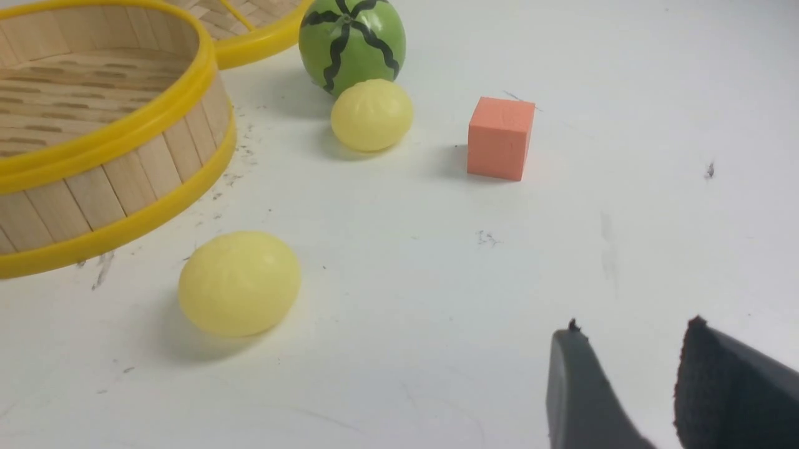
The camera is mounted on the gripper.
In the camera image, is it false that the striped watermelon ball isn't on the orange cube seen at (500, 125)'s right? No
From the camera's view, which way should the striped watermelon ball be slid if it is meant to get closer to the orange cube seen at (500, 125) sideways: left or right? Right
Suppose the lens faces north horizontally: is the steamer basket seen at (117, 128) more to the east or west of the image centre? West
